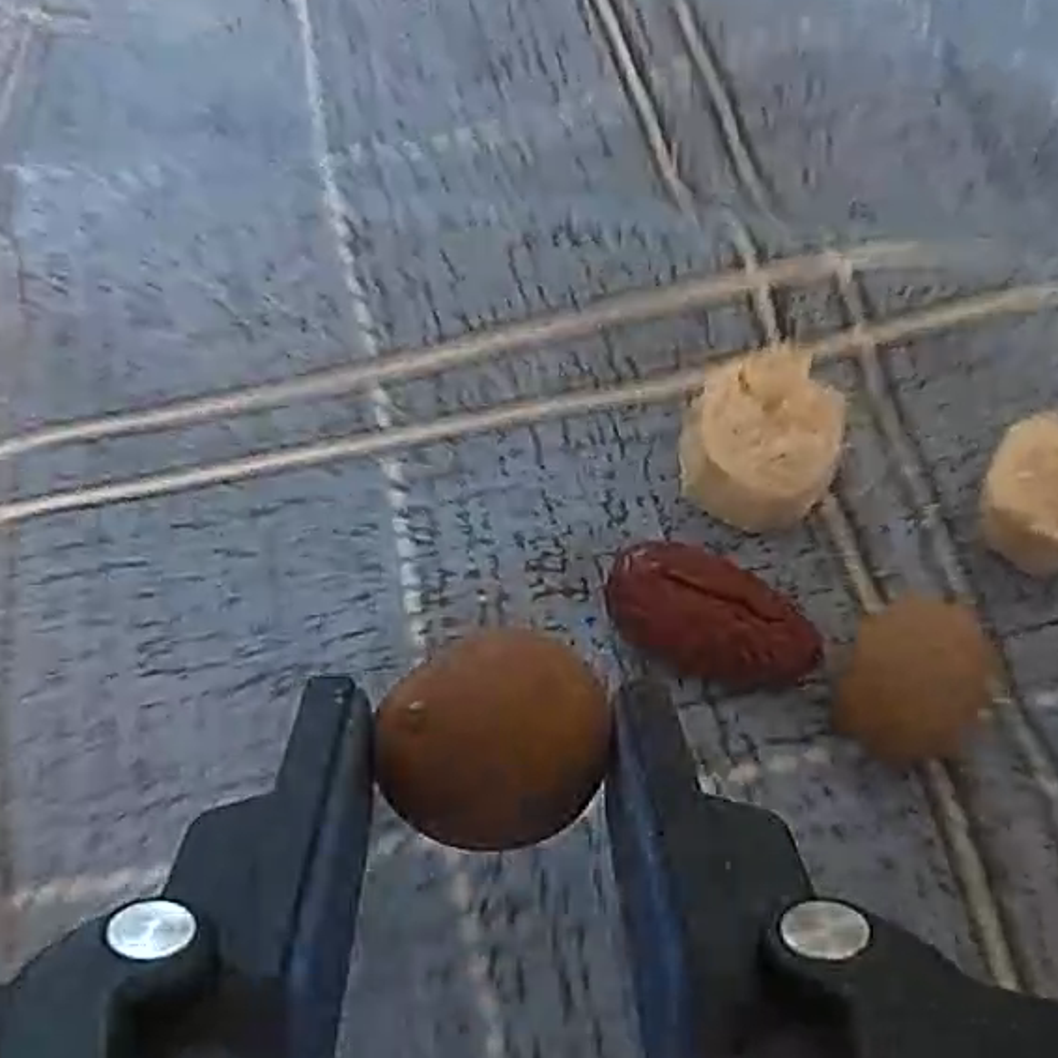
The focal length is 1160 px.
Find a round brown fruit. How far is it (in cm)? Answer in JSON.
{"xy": [496, 741], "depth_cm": 10.9}
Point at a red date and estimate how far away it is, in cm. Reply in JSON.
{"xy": [711, 614], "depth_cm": 15.6}
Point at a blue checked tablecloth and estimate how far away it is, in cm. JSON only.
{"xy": [53, 311], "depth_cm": 21.9}
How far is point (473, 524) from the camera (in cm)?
18.2
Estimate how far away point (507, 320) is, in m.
0.21
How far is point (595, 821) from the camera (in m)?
0.15
